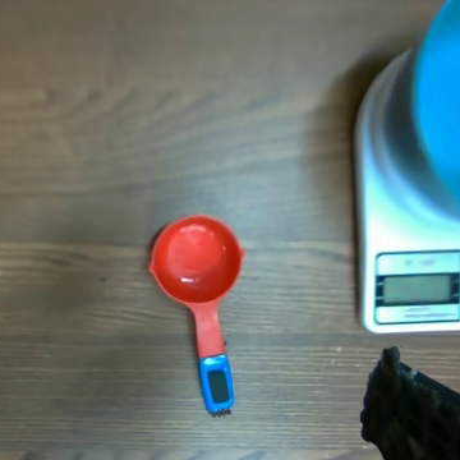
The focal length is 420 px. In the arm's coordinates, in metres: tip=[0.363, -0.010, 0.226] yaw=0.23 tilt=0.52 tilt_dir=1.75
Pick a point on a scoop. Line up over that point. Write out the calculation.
Scoop: at (196, 266)
Spot straight below the gripper: (166, 294)
Offset right in the picture ≈ 0.022 m
Offset up in the picture ≈ 0.020 m
Picture right, in the arm's axes = (cos(yaw), sin(yaw)) = (cos(0.23), sin(0.23)) = (0.974, 0.228)
Picture up, in the arm's axes = (-sin(yaw), cos(yaw)) = (-0.228, 0.974)
Move = offset right × picture right + offset up × picture up = 0.022 × (0.974, 0.228) + 0.020 × (-0.228, 0.974) = (0.017, 0.024) m
New position = tip + move = (0.363, -0.010) + (0.017, 0.024) = (0.380, 0.014) m
Length of the move = √(0.017² + 0.024²) = 0.029 m
Already lined up (within 0.02 m)? 0.029 ≥ 0.02, so no
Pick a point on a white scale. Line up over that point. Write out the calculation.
White scale: at (454, 276)
Spot straight below the gripper: (166, 294)
Offset right in the picture ≈ 0.215 m
Offset up in the picture ≈ 0.014 m
Picture right, in the arm's axes = (cos(yaw), sin(yaw)) = (cos(0.23), sin(0.23)) = (0.974, 0.228)
Picture up, in the arm's axes = (-sin(yaw), cos(yaw)) = (-0.228, 0.974)
Move = offset right × picture right + offset up × picture up = 0.215 × (0.974, 0.228) + 0.014 × (-0.228, 0.974) = (0.206, 0.063) m
New position = tip + move = (0.363, -0.010) + (0.206, 0.063) = (0.569, 0.053) m
Length of the move = √(0.206² + 0.063²) = 0.215 m
Already lined up (within 0.02 m)? 0.215 ≥ 0.02, so no
